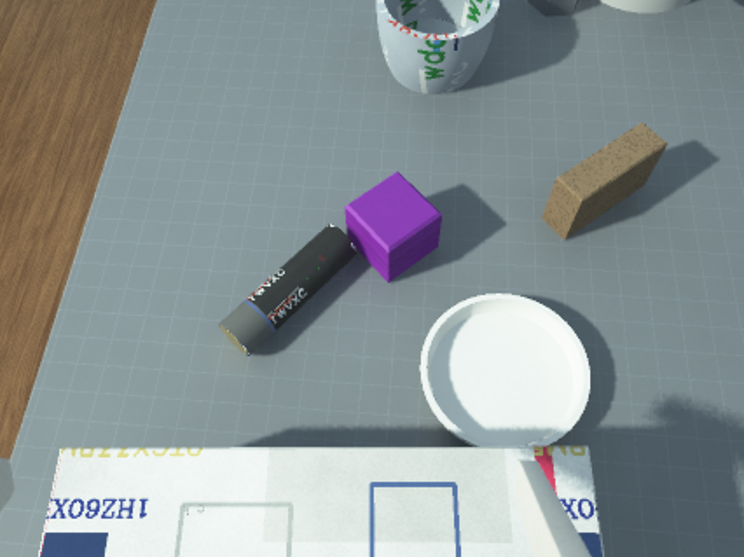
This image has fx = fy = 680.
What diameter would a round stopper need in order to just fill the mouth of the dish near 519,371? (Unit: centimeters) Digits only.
6.2
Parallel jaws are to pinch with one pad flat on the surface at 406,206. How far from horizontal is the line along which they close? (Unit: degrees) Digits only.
90
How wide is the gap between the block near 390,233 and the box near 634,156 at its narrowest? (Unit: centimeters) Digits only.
5.0
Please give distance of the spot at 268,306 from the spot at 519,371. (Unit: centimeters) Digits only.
10.6
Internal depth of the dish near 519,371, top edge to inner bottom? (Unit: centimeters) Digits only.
0.9
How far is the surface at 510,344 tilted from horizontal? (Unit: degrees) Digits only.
0
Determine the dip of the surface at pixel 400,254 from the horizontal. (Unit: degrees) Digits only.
89
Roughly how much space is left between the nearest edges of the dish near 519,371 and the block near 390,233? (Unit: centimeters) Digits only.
3.0
